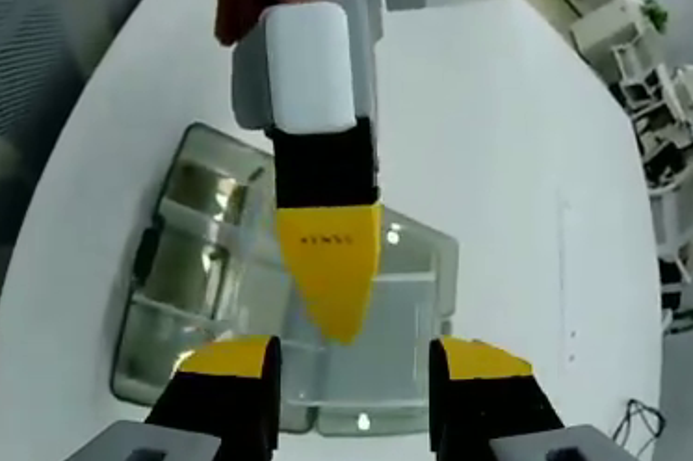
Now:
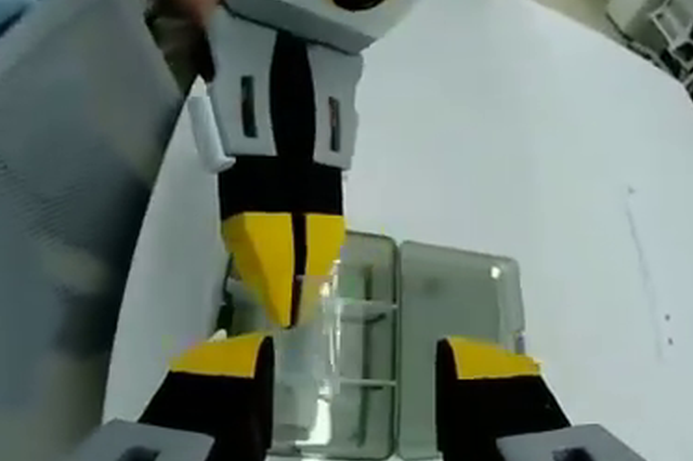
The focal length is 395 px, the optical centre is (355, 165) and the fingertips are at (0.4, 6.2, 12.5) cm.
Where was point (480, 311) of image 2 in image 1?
[413, 286]
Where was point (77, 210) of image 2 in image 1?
out of view
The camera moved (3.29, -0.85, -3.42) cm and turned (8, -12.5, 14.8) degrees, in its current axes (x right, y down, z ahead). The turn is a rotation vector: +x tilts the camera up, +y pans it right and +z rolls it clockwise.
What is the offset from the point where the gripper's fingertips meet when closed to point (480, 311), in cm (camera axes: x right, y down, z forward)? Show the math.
Same point in image 1: (413, 286)
Lens distortion: too large to triangulate
Depth by eye ≈ 29.5 cm
Right of the camera ≈ 10.2 cm
Down from the camera ≈ 11.9 cm
From the fingertips = (right, down, depth) − fingertips = (10.2, 11.9, 29.5) − (0.4, 6.2, 12.5) = (9.8, 5.7, 17.0) cm
Is that point where the fingertips would close? no
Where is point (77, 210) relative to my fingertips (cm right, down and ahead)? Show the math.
Same point in image 1: out of view, so can't triangulate
Depth by eye ≈ 25.1 cm
Right of the camera ≈ -21.7 cm
Down from the camera ≈ 3.5 cm
From the fingertips = (right, down, depth) − fingertips = (-21.7, 3.5, 25.1) − (0.4, 6.2, 12.5) = (-22.1, -2.7, 12.6) cm
Is that point where the fingertips would close? no
